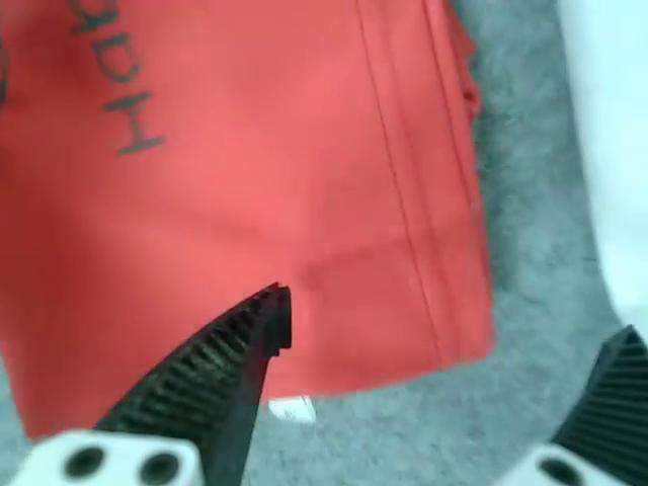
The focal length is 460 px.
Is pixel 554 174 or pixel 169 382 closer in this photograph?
pixel 169 382

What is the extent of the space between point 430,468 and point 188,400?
0.13 metres

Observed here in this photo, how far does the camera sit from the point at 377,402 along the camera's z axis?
0.581ft

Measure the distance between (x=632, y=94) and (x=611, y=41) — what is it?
0.051 feet

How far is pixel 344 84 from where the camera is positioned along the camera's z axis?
142 mm

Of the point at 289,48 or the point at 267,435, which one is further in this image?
the point at 267,435

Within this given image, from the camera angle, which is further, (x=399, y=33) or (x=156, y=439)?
(x=399, y=33)

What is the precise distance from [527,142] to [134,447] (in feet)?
0.43

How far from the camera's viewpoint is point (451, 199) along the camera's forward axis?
0.488 feet

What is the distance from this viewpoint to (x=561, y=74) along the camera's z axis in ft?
0.45

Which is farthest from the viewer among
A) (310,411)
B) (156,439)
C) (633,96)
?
(310,411)

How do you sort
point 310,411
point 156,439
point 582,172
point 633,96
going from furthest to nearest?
point 310,411 → point 582,172 → point 633,96 → point 156,439

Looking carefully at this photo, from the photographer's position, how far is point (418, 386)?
173 mm

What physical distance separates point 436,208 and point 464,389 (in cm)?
7.1

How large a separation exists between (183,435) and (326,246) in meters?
0.09

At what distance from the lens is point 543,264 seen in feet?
0.51

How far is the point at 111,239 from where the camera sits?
16.5 centimetres

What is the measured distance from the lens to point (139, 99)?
151 millimetres

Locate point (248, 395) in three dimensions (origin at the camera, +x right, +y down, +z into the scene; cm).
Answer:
(-1.5, 3.5, 10.1)

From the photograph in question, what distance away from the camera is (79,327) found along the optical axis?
0.557 ft

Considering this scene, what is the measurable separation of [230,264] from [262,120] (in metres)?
0.05

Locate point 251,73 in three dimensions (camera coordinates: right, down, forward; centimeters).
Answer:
(-2.1, -5.1, 14.4)

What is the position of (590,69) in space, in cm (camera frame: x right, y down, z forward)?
(7.4, -4.5, 12.5)
